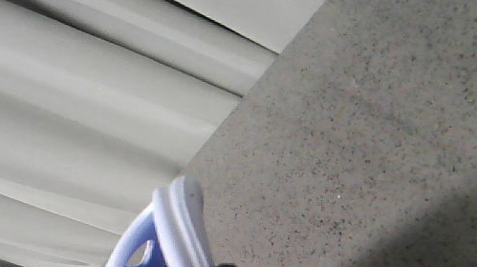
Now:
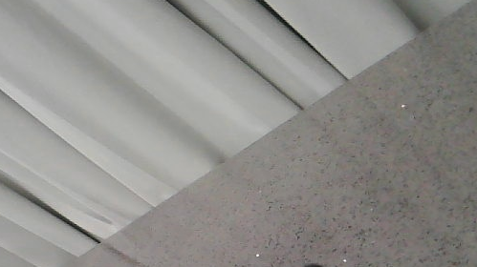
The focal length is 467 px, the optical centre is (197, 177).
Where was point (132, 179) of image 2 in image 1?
[93, 216]
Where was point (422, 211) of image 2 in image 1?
[393, 187]
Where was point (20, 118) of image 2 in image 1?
out of view
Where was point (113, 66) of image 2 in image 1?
[31, 107]
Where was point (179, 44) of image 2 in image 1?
[90, 67]
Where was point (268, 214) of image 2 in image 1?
[235, 222]
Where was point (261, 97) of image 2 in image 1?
[196, 97]
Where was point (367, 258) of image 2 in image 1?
[348, 255]
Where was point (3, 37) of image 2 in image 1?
out of view
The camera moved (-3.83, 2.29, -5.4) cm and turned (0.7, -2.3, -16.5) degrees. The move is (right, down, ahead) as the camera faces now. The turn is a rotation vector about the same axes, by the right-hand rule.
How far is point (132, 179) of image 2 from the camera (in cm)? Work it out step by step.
In image 1: (93, 216)
Lens distortion: small
Without the rotation = (93, 216) rotated by (-0.7, 2.3, 16.5) degrees = (105, 193)
Parallax in x = 105 - 132 = -27 px
Pixels from centre = 105 - 197 = -92 px
Depth = (focal length * move right - pixels from centre * move ahead) / parallax = (467 * (-3.83) - (-92) * (-5.4)) / (-27) = (-1788.61 - 496.8) / (-27) = -2285.41 / (-27) = 84.6 cm
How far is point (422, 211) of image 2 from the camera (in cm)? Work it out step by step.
In image 1: (393, 187)
Lens distortion: small
Without the rotation = (393, 187) rotated by (-0.7, 2.3, 16.5) degrees = (403, 252)
Parallax in y = 252 - 211 = 41 px
Pixels from centre = 252 - 177 = 75 px
Depth = (focal length * move down - pixels from centre * move ahead) / parallax = (467 * 2.29 - 75 * (-5.4)) / 41 = (1069.43 - (-405)) / 41 = 1474.43 / 41 = 36.0 cm
